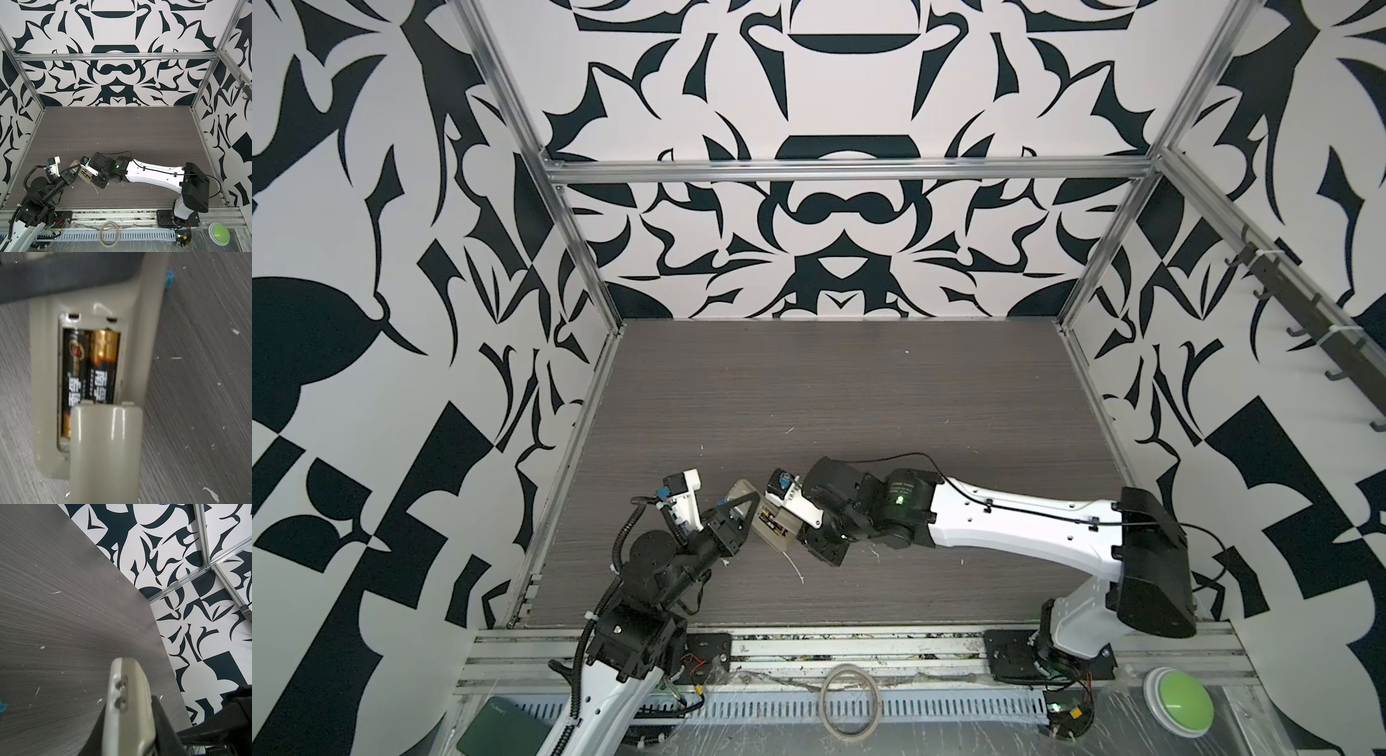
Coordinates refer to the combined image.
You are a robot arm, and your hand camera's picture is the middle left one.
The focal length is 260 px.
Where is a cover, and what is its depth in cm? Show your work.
Location: (103, 481)
Edge pixels: (69, 486), (138, 488)
Span in the image = √((138 - 69)² + (488 - 486)²) = 69 px
Real span ≈ 2.2 cm
Distance = focal length · real span / span in the image = 260 · 2.2 / 69 = 8.3 cm
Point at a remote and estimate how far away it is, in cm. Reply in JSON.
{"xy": [46, 401], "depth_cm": 10.5}
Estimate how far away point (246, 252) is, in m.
0.240
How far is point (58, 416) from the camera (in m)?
0.107
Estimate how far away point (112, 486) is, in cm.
8.3
